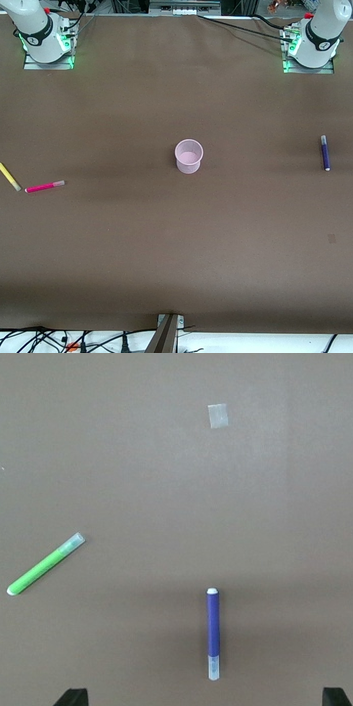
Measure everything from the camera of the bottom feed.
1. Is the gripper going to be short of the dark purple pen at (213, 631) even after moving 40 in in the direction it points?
Nope
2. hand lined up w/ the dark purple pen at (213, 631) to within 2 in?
Nope
